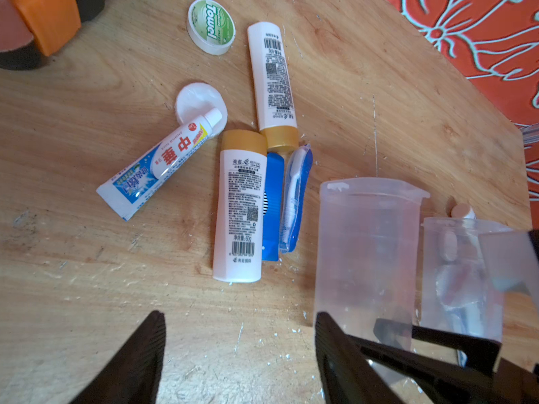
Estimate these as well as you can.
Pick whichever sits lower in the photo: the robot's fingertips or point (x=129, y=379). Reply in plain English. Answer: Point (x=129, y=379) is lower in the photo.
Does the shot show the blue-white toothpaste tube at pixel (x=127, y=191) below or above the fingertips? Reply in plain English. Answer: In the shot, the blue-white toothpaste tube at pixel (x=127, y=191) is above the fingertips.
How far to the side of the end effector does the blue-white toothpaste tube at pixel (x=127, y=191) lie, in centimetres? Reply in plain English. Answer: Estimate: 8.4cm to the left.
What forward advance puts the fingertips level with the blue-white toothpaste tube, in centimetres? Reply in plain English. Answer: Roughly 8.4cm ahead of the tips.
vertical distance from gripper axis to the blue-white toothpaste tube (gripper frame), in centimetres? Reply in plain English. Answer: Nudge it 1.8cm up.
